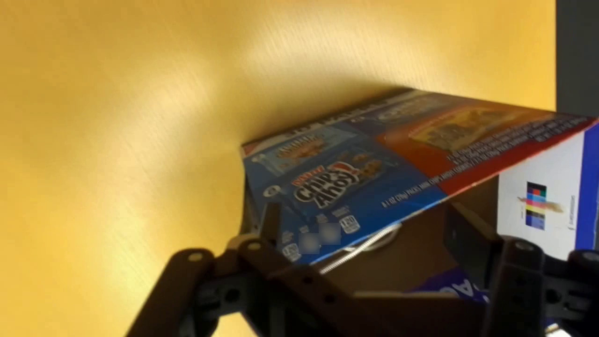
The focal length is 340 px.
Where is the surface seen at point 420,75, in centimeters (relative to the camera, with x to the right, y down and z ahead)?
(14.8, -11.7, 42.2)

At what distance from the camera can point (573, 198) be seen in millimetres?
252

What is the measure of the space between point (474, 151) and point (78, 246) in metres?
0.447

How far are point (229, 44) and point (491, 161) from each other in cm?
28.0

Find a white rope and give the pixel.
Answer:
(362,249)

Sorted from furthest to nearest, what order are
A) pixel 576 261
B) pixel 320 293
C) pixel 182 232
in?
pixel 182 232
pixel 576 261
pixel 320 293

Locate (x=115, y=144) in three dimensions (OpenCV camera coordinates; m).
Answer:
(-0.208, -0.029, 0.385)

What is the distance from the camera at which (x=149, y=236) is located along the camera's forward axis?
1.431 feet

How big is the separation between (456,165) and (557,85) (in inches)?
13.78

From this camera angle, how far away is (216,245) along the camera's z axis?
459 millimetres

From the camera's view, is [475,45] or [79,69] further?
[475,45]

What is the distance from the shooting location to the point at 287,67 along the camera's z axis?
15.31 inches

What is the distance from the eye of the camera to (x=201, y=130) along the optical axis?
398 millimetres

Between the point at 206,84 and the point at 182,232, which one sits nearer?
the point at 206,84

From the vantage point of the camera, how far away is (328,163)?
293 mm

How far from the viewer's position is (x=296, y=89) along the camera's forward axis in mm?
400

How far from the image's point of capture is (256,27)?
36.7cm

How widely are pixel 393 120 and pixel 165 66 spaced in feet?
0.801
